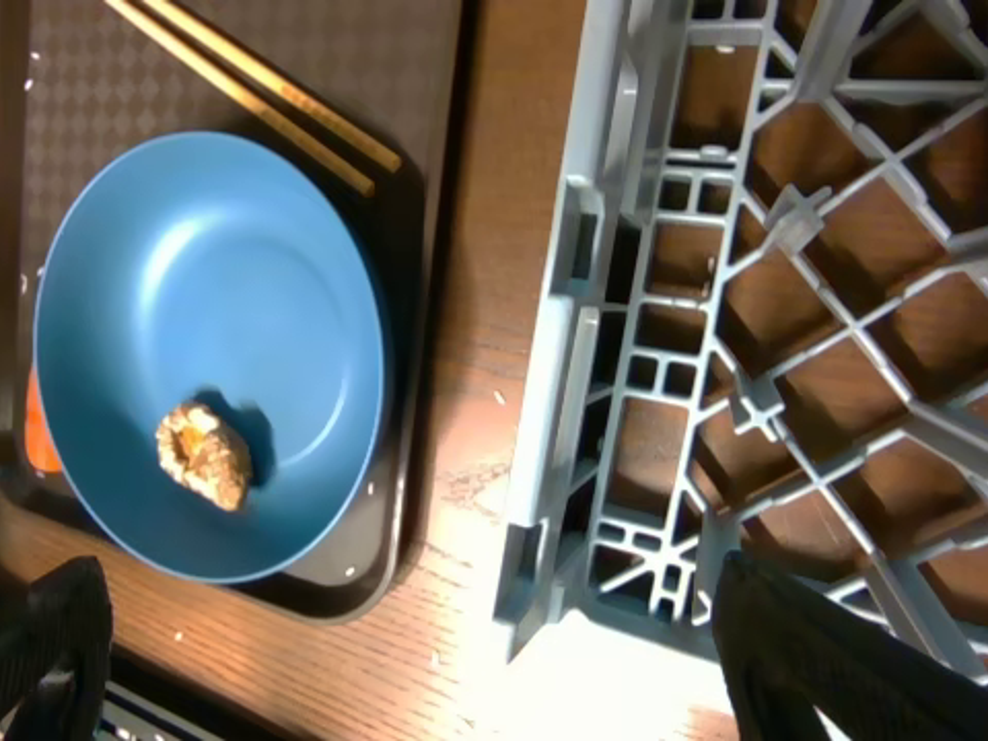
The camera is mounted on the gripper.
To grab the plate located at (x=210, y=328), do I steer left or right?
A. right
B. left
B. left
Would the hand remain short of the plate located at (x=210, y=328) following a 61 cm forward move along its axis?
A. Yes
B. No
B. No
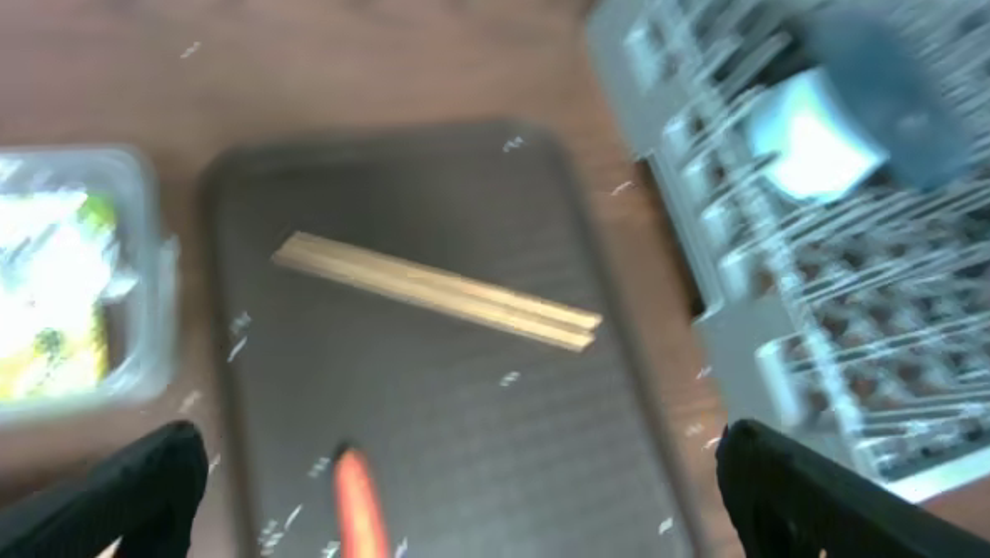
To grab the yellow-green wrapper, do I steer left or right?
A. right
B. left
B. left
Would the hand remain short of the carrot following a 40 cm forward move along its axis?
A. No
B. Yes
A. No
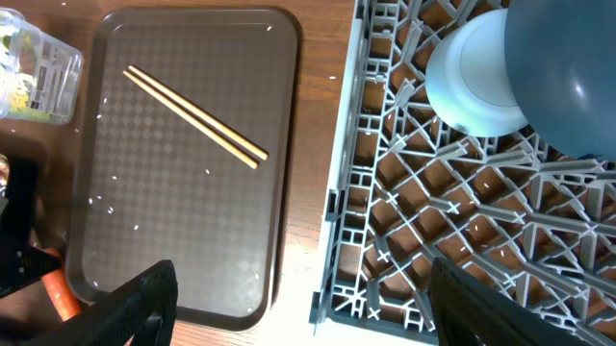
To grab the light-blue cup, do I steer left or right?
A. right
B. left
A. right
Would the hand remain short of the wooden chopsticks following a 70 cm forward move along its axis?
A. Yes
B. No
B. No
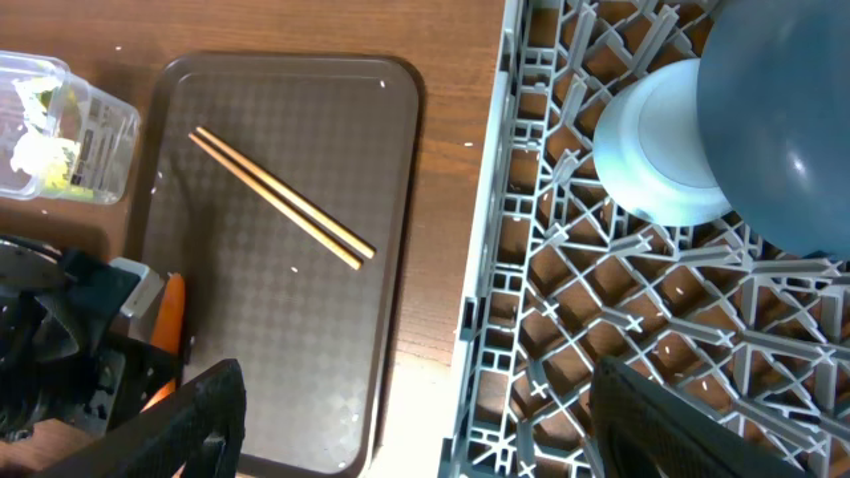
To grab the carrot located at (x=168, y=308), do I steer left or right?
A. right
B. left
B. left
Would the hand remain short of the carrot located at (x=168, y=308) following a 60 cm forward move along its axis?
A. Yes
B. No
B. No
